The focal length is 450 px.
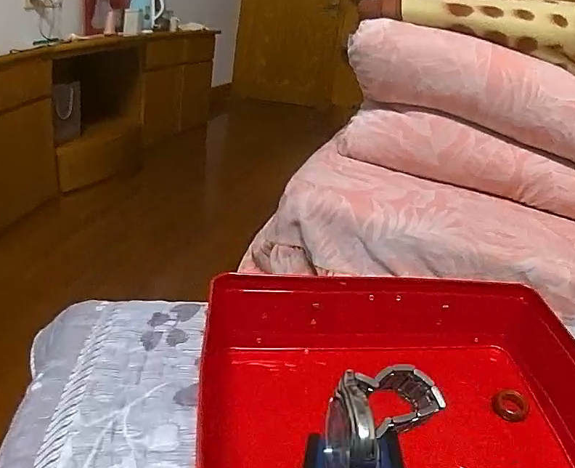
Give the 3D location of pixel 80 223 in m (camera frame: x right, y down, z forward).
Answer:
(-0.765, -0.071, 1.536)

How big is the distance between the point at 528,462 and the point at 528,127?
71.0 centimetres

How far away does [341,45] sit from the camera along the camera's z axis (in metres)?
3.46

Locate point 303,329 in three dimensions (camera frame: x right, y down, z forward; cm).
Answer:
(1.2, 6.9, 31.8)

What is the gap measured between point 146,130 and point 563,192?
1.93 m

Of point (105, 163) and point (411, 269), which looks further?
point (105, 163)

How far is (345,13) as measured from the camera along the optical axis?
3343 mm

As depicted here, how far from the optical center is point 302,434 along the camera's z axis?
25.9 centimetres

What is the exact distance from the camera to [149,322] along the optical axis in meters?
0.34

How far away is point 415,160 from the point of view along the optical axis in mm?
855

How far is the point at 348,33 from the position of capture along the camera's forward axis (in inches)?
133.81

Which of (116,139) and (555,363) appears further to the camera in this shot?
(116,139)

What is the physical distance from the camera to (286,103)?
379.8 cm

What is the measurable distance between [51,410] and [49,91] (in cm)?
155.6

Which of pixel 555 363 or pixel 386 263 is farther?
pixel 386 263

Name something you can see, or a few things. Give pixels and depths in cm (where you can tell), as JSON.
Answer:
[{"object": "silver metal watch", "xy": [355, 424], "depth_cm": 9.8}, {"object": "brown ring", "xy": [510, 403]}, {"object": "cloth-covered table", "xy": [97, 417], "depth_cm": 25.3}, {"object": "red tray", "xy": [264, 344], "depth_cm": 32.1}]

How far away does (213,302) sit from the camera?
0.27m

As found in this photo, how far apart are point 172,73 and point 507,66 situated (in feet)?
6.23
